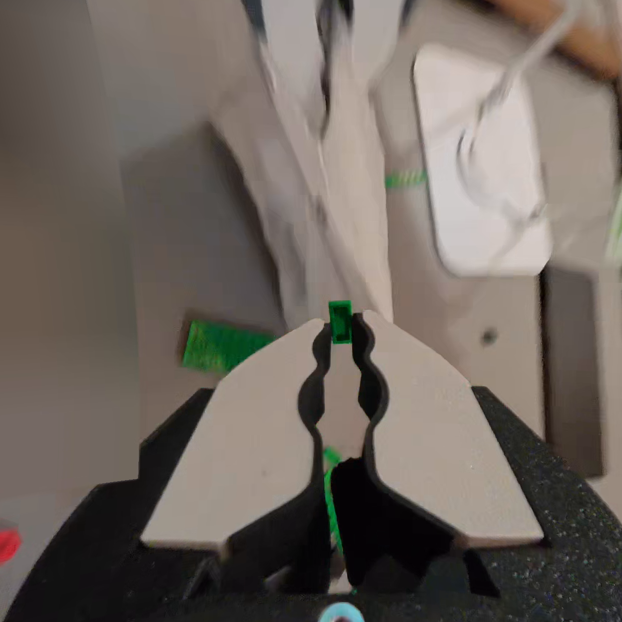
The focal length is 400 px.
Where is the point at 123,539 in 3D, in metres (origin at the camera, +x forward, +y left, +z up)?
(0.063, 0.029, -0.037)

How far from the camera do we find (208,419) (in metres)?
0.086

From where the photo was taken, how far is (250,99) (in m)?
0.336

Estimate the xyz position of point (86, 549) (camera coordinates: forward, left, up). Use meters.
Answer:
(0.062, 0.034, -0.038)

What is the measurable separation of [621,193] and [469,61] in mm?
285

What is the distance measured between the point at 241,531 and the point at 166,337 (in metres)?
0.237

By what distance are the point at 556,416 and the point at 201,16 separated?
1.647ft

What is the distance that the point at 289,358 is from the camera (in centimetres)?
10.5

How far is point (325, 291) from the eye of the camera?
0.188 m

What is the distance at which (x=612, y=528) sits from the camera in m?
0.057

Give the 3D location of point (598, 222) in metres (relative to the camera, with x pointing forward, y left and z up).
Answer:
(0.513, -0.383, 0.113)

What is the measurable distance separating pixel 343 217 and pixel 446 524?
0.128 m

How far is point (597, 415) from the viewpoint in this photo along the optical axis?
0.450 meters

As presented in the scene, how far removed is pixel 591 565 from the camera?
0.173 feet

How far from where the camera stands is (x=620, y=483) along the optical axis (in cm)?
44.8

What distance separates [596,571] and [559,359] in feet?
1.512

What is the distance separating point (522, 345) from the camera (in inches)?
16.49
